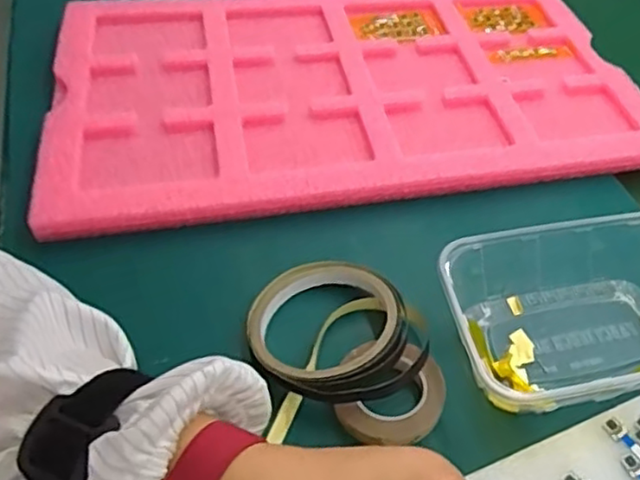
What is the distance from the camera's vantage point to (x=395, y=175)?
474mm

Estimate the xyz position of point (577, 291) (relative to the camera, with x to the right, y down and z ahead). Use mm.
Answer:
(175, 35, 425)

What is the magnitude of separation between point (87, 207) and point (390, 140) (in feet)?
0.725

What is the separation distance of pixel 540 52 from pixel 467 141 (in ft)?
0.562

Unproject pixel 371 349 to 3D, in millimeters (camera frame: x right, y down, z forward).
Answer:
(31, 62, 373)

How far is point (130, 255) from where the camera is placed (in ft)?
1.547

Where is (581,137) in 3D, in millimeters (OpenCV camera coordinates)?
(214, -83, 506)

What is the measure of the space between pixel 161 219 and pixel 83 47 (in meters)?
0.221

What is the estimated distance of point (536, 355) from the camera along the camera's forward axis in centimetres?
39.4

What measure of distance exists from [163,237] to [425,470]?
0.898ft

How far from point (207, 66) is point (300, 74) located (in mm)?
79

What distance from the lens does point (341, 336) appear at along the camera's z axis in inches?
16.40

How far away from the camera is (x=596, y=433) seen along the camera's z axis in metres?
0.349

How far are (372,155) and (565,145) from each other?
0.155 metres

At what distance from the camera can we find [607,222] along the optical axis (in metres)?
0.406

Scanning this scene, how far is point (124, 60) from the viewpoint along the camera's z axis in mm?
578

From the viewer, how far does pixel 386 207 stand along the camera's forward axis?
1.605 ft

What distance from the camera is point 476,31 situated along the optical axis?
2.044ft
